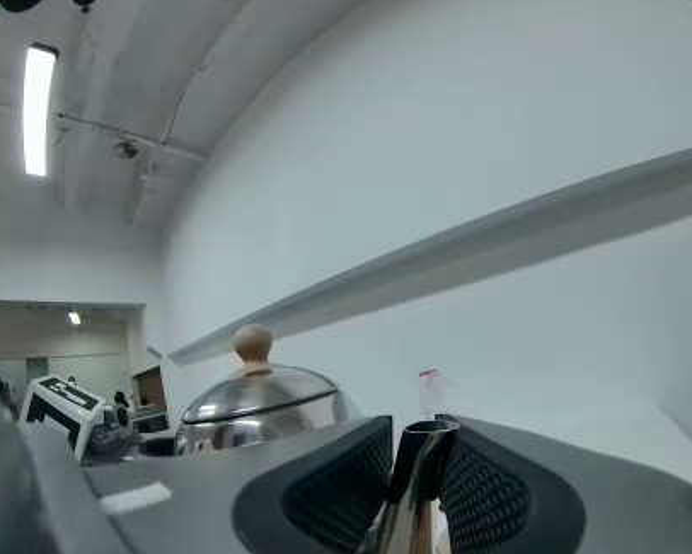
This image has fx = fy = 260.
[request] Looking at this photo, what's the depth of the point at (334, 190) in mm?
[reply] roughly 1063mm
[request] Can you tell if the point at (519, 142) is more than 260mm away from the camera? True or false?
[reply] true
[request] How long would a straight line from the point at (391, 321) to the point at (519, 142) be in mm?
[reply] roughly 782mm
